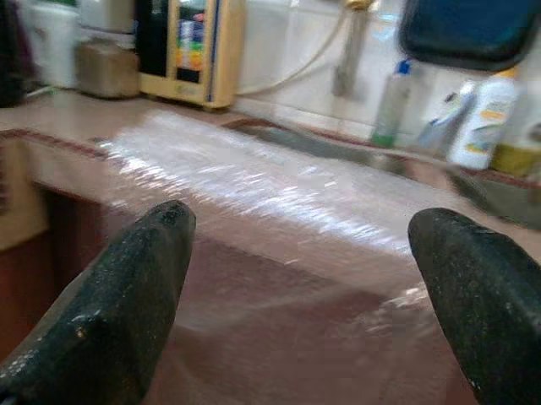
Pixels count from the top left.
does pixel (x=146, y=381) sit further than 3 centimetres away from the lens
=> yes
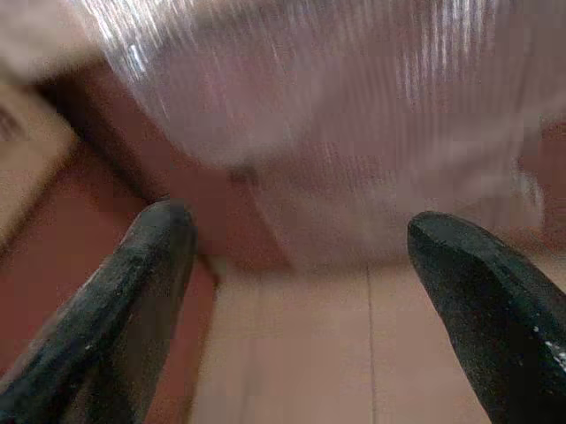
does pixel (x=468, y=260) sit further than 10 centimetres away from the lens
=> no
